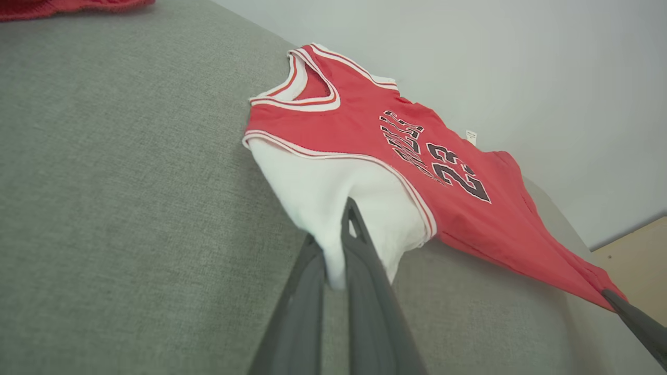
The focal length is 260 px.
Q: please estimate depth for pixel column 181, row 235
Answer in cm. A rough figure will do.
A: Around 14 cm.
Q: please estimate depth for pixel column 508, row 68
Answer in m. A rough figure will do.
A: Around 0.58 m.
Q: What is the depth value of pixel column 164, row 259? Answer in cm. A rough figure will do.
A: Around 13 cm.
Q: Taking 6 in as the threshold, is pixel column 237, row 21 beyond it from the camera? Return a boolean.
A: True
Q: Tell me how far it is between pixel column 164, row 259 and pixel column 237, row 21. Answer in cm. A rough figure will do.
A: Around 33 cm.
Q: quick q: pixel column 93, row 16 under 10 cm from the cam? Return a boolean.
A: False
